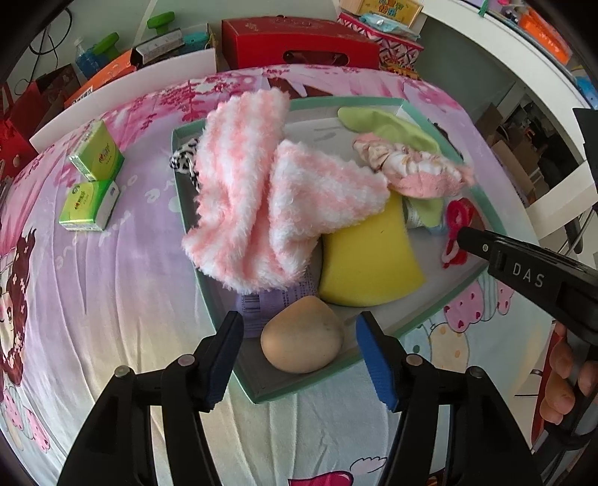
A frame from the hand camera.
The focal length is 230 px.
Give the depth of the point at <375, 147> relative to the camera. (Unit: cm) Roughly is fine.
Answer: about 16 cm
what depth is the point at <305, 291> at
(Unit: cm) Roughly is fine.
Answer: about 14 cm
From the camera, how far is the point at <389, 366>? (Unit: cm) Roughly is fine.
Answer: about 7 cm
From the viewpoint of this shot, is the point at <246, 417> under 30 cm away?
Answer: yep
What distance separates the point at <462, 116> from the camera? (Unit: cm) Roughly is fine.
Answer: about 31 cm
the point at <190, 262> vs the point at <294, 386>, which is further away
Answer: the point at <190, 262>
